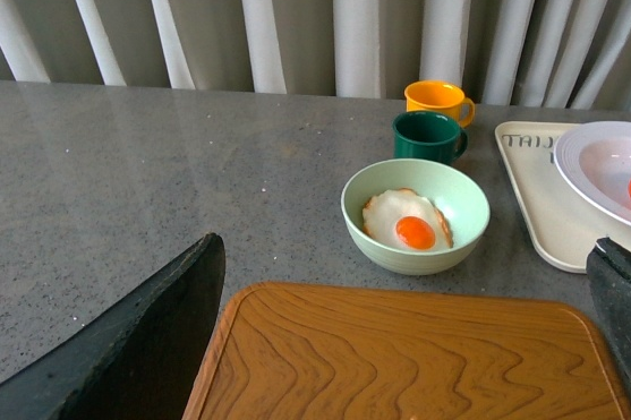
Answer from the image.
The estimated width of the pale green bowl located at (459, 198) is 124 millimeters.
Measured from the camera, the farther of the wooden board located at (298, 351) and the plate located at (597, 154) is the plate.
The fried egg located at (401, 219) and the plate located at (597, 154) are 291 millimeters apart.
